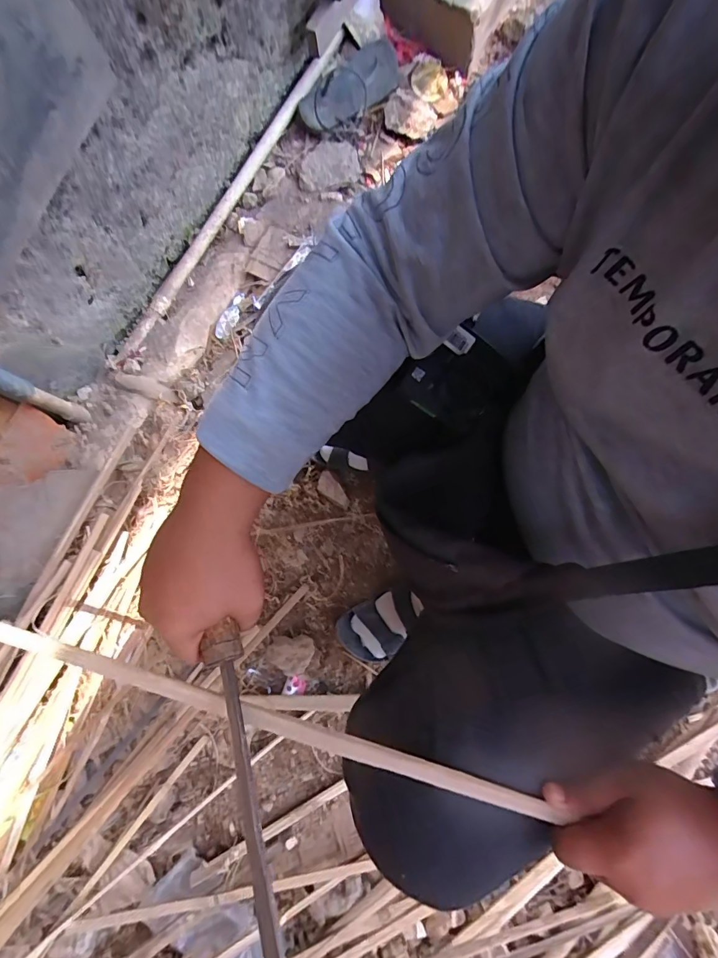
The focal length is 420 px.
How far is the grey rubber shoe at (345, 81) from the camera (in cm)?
89.0
